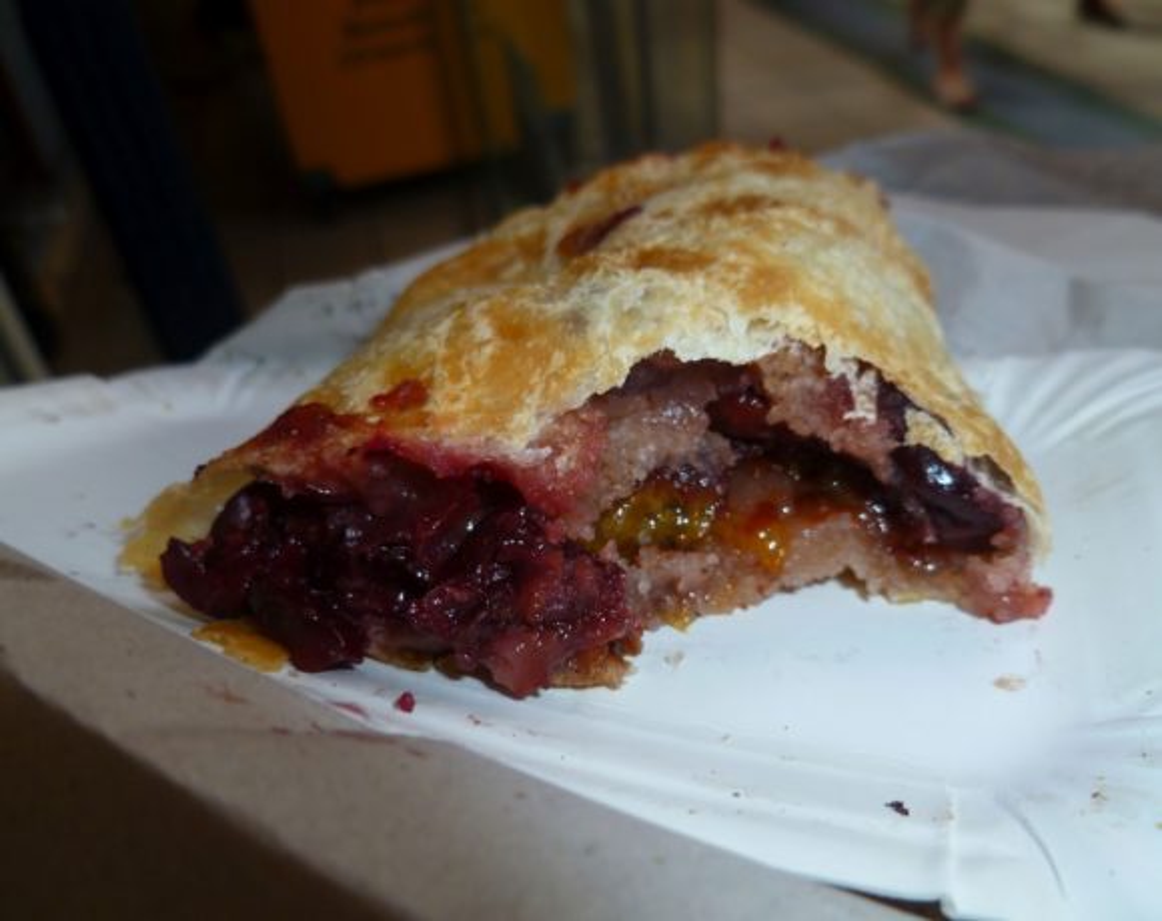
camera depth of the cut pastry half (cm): 17.3
